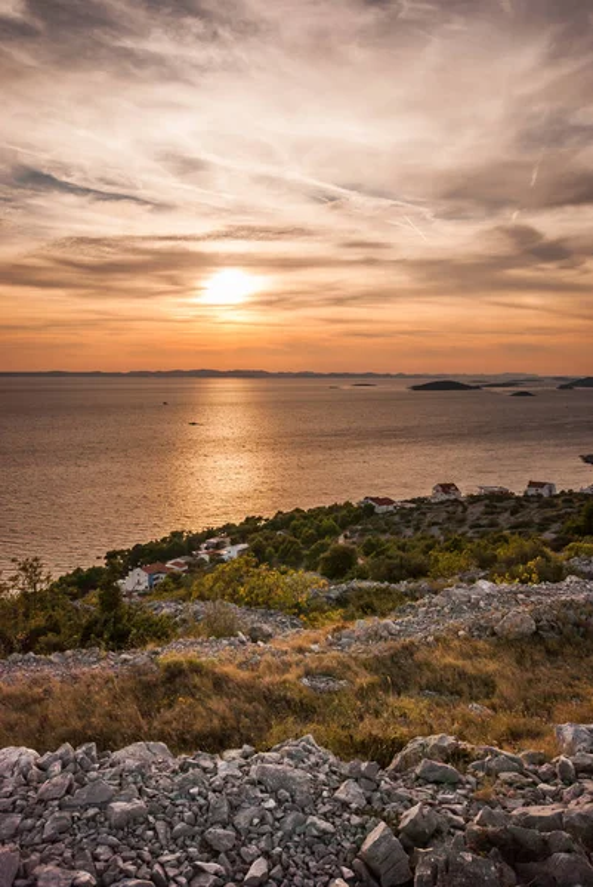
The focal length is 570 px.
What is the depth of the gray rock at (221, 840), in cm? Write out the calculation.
Edge pixels: (204, 839), (236, 839)
Actual size ≈ 35.0 cm
Size in the image = 236 − 204 = 32 px
Distance = focal length × actual size / size in the image = 570 × 35.0 / 32 = 623.4 cm
